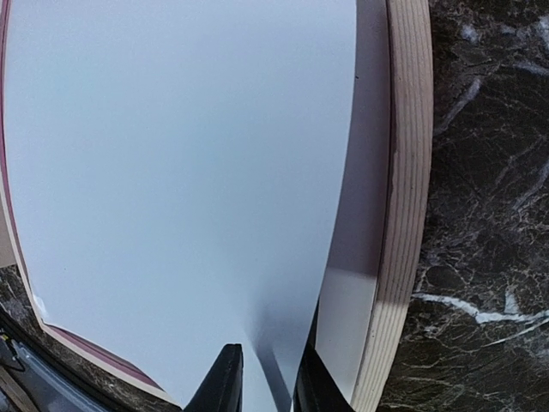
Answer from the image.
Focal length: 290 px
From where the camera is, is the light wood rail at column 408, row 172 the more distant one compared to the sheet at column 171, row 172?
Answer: no
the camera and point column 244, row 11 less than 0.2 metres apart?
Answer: yes
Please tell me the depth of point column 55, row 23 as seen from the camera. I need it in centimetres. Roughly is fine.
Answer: 15 centimetres
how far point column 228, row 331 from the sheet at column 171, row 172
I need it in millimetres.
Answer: 92 millimetres
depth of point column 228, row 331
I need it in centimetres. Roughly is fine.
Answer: 15 centimetres
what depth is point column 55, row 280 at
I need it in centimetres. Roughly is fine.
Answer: 21 centimetres
